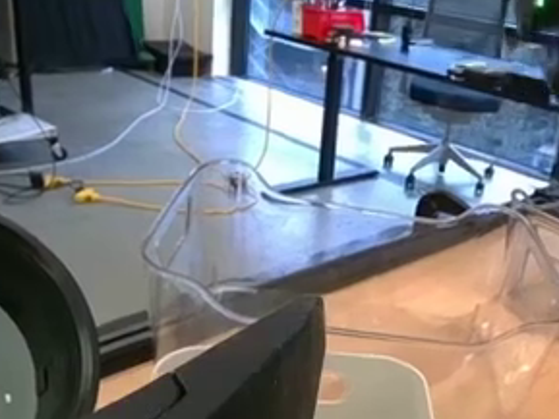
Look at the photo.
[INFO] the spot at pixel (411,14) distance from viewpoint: 161in.
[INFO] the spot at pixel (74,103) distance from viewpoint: 171in.
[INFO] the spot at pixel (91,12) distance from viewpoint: 202in.
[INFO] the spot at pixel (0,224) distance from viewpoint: 9in.
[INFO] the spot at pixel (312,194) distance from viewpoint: 127in.
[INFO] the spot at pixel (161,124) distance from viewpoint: 161in.
